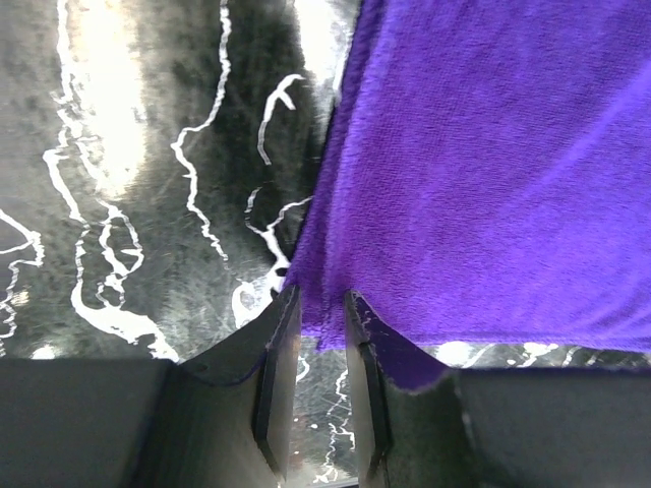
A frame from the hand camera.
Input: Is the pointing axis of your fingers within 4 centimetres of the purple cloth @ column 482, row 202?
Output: Nope
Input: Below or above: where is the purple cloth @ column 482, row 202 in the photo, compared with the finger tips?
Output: Above
